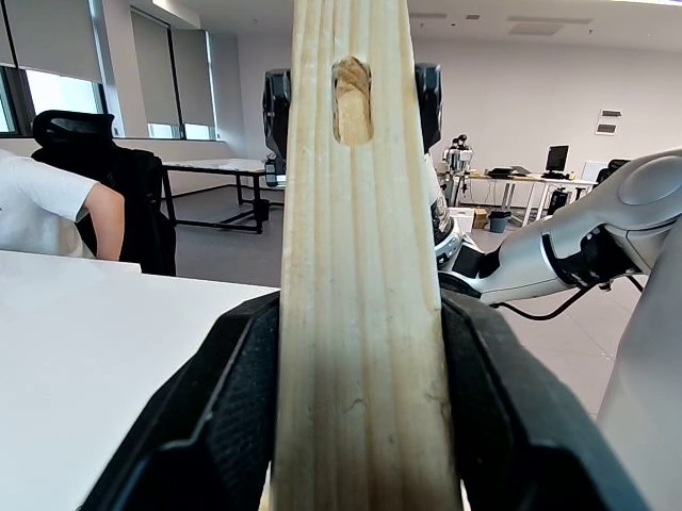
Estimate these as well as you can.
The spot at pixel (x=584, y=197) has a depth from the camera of 30.2 centimetres.
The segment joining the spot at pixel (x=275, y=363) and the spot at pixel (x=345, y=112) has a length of 7.6 centimetres.
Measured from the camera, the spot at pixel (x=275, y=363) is 7.7 centimetres away.
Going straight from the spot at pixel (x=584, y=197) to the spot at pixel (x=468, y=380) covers 32.2 centimetres.
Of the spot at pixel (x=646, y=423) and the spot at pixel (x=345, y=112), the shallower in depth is the spot at pixel (x=345, y=112).
